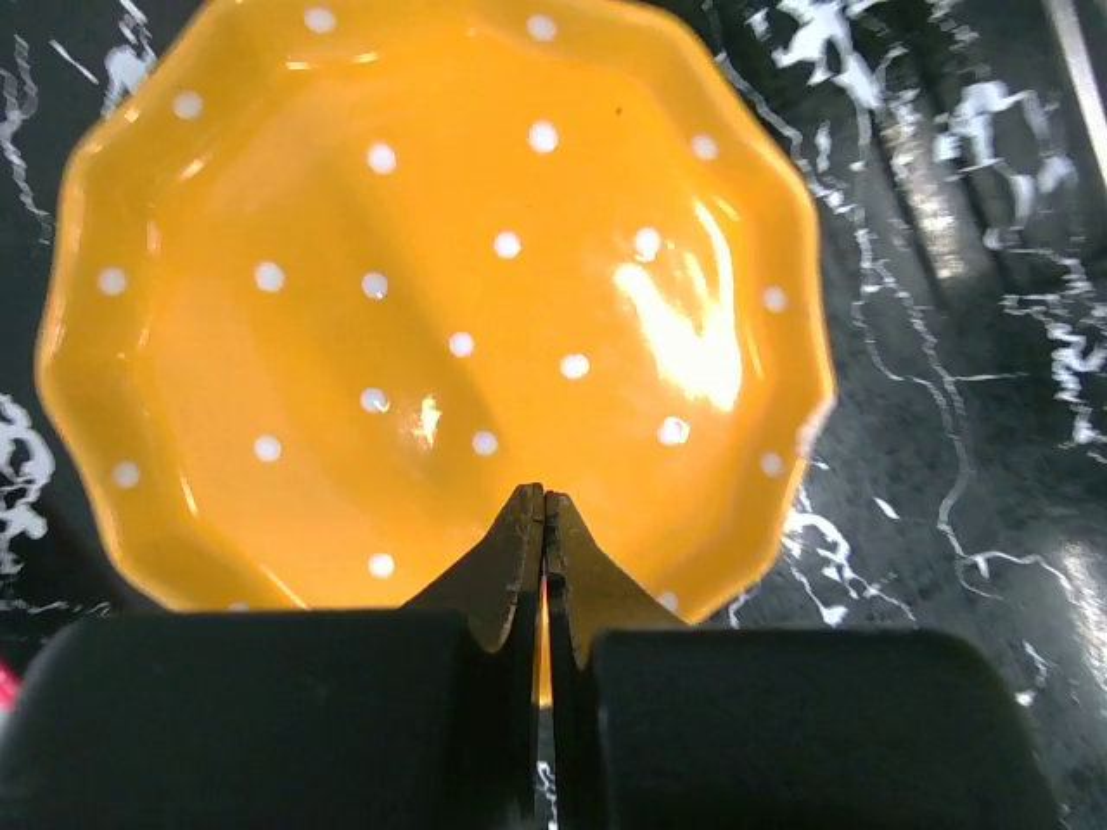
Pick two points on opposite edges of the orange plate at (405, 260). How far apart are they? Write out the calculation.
True size ≈ 18.6 cm
Edge pixels: (50, 296), (819, 314)
Apparent size = √((819 − 50)² + (314 − 296)²) = 769 px
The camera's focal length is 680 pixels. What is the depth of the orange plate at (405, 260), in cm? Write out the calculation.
Distance from the camera = focal length × true size / apparent size = 680 × 18.6 / 769 = 16.4 cm
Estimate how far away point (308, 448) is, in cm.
18.3
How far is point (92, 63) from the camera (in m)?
0.166
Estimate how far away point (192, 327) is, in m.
0.172
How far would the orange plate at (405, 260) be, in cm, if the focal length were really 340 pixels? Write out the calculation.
Distance from the camera = focal length × true size / apparent size = 340 × 18.6 / 769 = 8.2 cm
